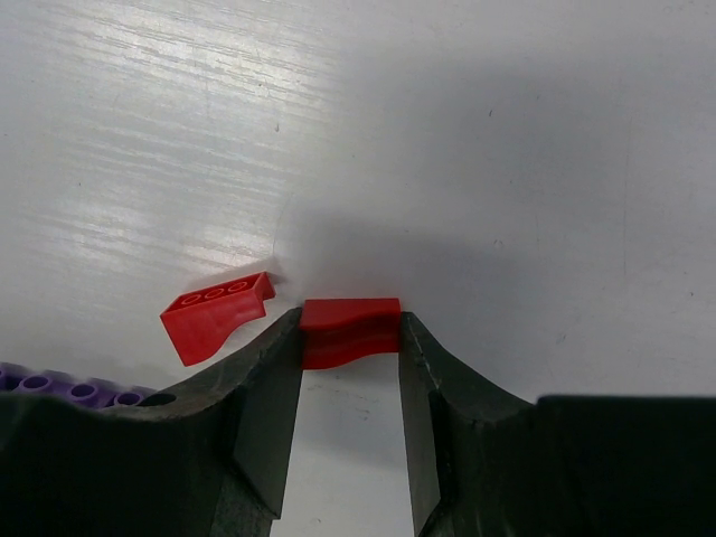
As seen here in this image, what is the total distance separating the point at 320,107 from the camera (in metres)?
0.126

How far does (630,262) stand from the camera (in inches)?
5.64

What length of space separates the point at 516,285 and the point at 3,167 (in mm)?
163

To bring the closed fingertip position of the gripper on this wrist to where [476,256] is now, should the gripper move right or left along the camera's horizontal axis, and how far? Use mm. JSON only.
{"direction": "right", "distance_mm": 40}

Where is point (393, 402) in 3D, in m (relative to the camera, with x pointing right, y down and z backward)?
(0.010, 0.050, -0.161)

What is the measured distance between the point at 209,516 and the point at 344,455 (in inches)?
4.26

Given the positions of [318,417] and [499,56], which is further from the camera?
[318,417]

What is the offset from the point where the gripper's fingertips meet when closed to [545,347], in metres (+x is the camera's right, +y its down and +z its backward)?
(0.068, 0.010, -0.005)

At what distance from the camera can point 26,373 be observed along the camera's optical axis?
154 mm

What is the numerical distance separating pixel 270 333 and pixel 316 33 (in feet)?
0.270

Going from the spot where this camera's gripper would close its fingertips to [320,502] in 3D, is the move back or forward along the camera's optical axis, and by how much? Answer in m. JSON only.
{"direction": "forward", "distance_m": 0.028}

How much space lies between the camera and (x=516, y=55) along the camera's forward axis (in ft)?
0.398

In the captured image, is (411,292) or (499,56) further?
(411,292)

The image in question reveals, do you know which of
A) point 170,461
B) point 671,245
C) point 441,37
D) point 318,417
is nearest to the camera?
point 170,461

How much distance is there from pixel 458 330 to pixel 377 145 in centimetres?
6.8

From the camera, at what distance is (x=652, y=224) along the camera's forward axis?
0.456 ft

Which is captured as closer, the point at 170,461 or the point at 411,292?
the point at 170,461

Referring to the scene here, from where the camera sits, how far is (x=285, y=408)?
113mm

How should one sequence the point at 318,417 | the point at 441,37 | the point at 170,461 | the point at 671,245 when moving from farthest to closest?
the point at 318,417 → the point at 671,245 → the point at 441,37 → the point at 170,461

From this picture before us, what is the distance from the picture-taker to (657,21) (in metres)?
0.119

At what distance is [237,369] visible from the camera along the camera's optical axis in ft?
0.301

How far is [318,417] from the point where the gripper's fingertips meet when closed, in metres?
0.042

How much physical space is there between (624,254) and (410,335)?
80mm

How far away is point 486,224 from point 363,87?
55mm

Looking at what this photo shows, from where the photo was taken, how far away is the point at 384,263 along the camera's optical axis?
0.142 metres

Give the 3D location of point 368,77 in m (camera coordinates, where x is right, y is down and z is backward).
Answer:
(0.000, -0.053, -0.123)

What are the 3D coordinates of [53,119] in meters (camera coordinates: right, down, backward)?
(-0.091, -0.042, -0.125)
